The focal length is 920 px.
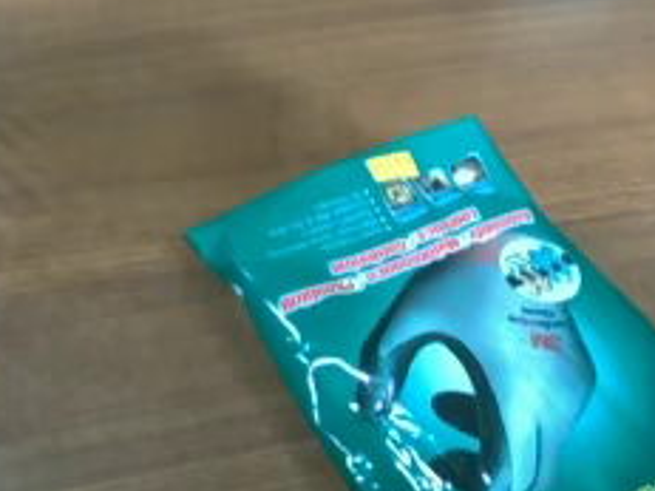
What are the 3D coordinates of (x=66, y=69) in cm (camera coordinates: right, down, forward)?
(-12.7, -8.6, 44.3)

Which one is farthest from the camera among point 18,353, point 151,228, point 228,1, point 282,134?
point 228,1

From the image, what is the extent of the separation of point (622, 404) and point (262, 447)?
0.123m

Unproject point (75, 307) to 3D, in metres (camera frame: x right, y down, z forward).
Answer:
(-0.096, 0.023, 0.351)

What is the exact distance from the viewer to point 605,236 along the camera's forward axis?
388mm

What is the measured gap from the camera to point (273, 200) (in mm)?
367

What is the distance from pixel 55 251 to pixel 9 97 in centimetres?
10.1

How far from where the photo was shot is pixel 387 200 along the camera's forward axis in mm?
371

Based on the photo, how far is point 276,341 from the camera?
0.325m

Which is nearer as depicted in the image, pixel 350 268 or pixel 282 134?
pixel 350 268

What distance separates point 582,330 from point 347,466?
0.335 ft

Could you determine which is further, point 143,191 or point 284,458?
point 143,191

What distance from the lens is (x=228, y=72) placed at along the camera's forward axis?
447mm

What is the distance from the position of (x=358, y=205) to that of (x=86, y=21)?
196 mm

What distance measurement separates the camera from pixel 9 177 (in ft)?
1.292

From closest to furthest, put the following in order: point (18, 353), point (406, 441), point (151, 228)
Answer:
point (406, 441), point (18, 353), point (151, 228)

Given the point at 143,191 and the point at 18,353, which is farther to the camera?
the point at 143,191

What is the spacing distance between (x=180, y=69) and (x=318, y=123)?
0.254 ft

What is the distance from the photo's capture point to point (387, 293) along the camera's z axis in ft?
1.113

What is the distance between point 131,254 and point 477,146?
0.152 metres

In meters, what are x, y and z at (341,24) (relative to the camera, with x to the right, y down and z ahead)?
(0.007, -0.116, 0.476)

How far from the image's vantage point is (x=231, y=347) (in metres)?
0.342

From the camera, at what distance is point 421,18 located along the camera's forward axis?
0.482 m
